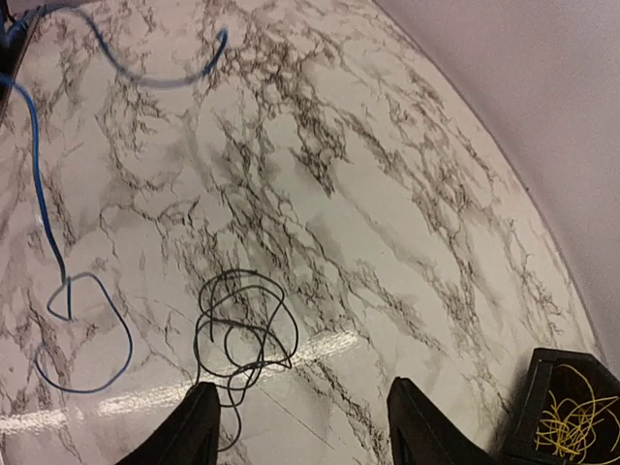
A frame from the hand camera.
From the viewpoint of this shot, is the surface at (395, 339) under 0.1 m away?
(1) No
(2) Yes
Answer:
1
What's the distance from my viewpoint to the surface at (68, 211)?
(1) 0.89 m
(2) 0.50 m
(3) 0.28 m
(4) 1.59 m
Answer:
3
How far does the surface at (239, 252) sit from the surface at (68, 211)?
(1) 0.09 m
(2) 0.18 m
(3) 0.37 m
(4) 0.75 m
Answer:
2
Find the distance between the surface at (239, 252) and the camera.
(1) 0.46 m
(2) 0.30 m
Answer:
2
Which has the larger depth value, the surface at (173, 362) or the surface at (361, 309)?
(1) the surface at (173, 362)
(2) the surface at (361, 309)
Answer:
2
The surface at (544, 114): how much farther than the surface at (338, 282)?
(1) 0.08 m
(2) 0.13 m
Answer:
1
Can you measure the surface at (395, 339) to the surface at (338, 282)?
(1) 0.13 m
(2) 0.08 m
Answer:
2
